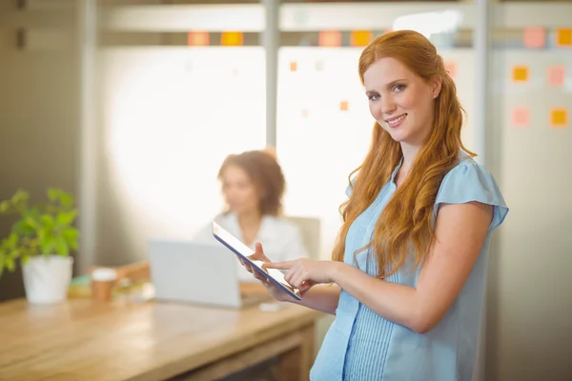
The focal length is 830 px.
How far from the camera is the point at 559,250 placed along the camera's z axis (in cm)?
409

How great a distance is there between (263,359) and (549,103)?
2134mm

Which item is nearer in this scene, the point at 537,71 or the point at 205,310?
the point at 205,310

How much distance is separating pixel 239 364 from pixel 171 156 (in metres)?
2.47

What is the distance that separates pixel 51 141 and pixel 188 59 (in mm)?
1056

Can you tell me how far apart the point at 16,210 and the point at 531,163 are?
3.03 m

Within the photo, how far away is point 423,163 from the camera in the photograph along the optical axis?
5.10 ft

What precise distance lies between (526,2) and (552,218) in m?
1.06

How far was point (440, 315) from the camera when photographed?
1.48 metres

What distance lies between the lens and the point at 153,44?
15.9 feet

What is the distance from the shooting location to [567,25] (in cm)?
401

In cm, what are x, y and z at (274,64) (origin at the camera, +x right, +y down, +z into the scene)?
(-7, -69, 455)

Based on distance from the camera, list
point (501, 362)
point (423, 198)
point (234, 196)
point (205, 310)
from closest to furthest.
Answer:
point (423, 198) → point (205, 310) → point (234, 196) → point (501, 362)

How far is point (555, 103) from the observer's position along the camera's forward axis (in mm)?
4035

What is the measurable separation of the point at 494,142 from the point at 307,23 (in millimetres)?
1185

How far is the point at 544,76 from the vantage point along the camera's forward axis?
4.05m

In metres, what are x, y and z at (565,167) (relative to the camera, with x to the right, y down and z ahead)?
(1.36, -0.11, 4.04)

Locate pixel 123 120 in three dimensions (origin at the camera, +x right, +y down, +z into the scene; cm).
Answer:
(-97, -42, 499)

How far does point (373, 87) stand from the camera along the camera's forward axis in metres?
1.57

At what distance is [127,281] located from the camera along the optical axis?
3428 millimetres

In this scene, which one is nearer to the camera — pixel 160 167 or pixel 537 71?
pixel 537 71

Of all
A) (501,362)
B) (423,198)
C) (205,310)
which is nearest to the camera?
(423,198)
